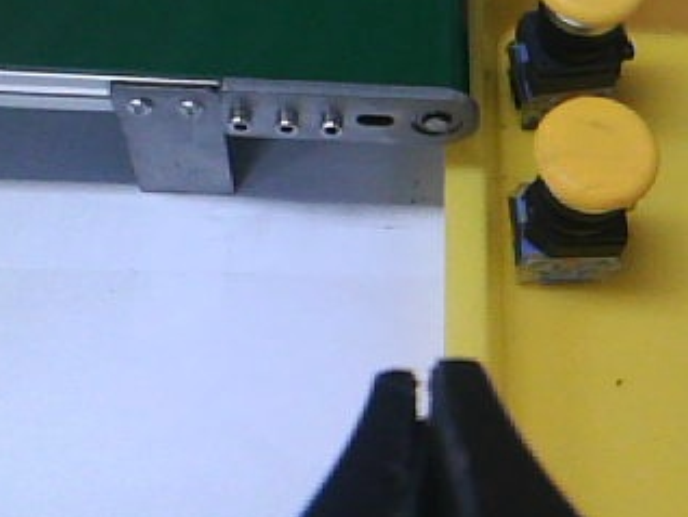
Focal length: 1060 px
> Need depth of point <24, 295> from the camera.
Relative to the camera, point <24, 295> sits at a depth of 37.4 centimetres.
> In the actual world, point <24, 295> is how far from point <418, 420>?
Measured point to point, point <24, 295> and point <418, 420> are 29.7 centimetres apart.
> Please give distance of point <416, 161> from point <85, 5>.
The real-world distance between point <416, 161> and point <85, 5> is approximately 13.1 centimetres.
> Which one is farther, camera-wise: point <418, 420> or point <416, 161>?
Looking at point <418, 420> and point <416, 161>, the one further back is point <416, 161>.
